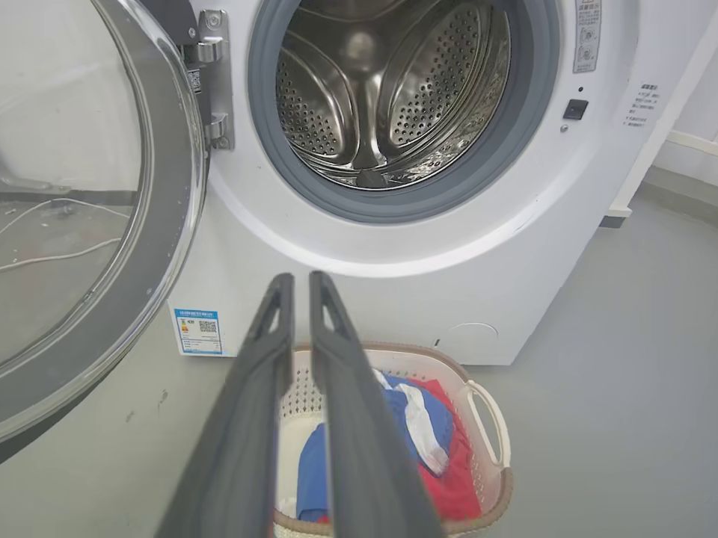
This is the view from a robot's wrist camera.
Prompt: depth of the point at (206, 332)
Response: About 594mm.

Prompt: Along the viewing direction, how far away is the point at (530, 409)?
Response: I'd estimate 691mm.

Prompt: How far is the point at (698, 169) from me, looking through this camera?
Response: 1606mm, roughly.

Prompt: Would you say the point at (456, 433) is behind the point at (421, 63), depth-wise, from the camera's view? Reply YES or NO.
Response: NO

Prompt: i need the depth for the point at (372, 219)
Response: I'd say 508mm.

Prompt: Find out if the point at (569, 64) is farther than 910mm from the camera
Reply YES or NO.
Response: NO

